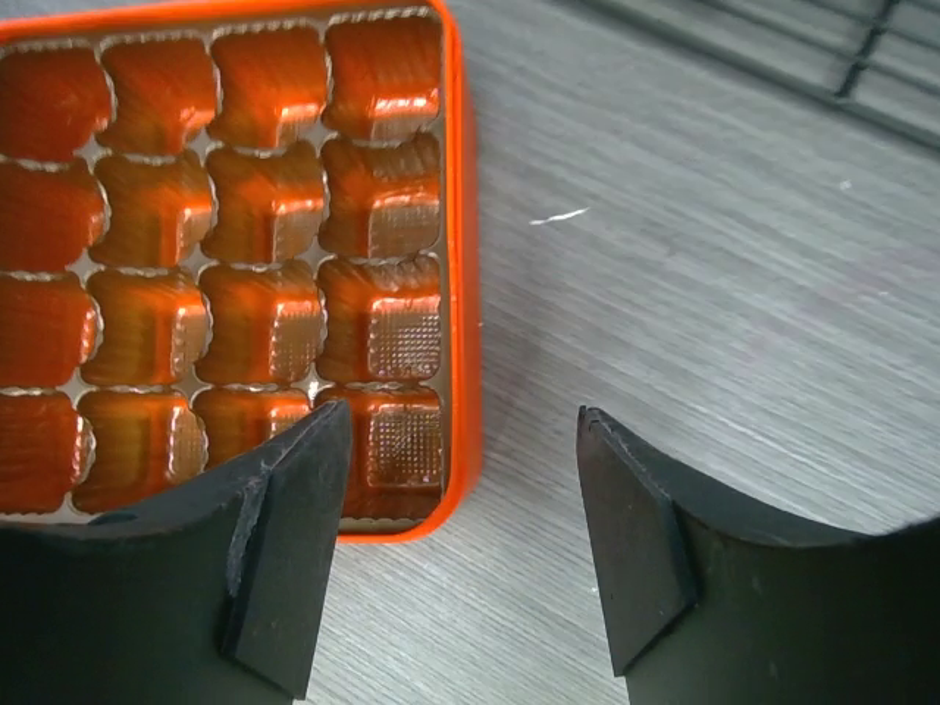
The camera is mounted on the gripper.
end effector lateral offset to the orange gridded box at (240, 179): Left: 9.0 cm
